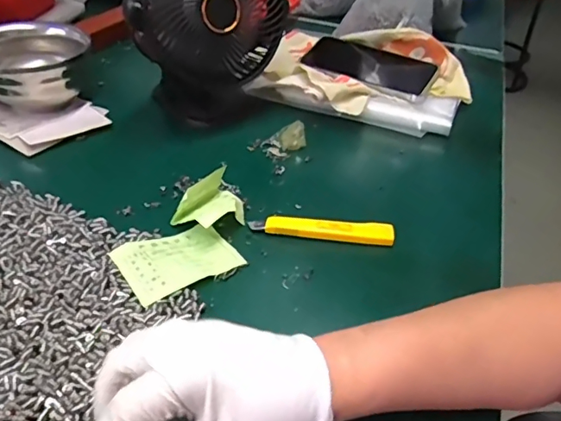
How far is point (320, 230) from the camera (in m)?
0.440
